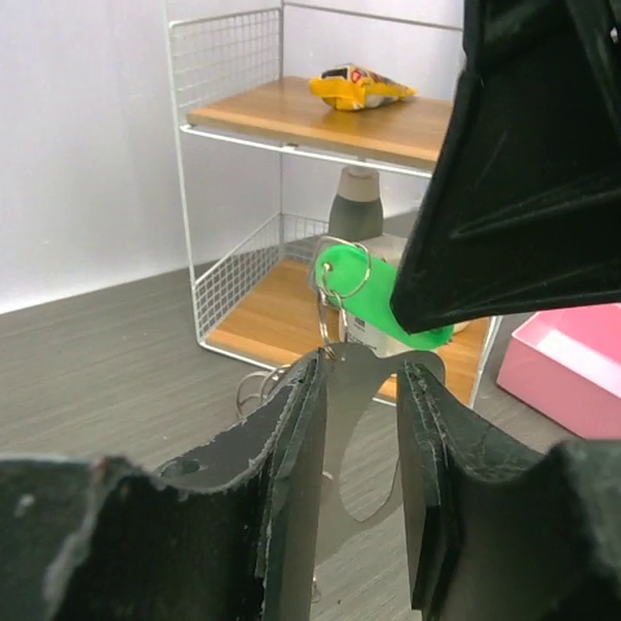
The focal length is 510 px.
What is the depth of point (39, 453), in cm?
42.9
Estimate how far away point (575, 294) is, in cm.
12.2
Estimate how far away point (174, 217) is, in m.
0.652
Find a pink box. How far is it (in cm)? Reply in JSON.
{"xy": [606, 371], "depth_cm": 58.5}
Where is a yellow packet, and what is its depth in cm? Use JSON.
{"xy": [347, 87], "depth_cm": 44.2}
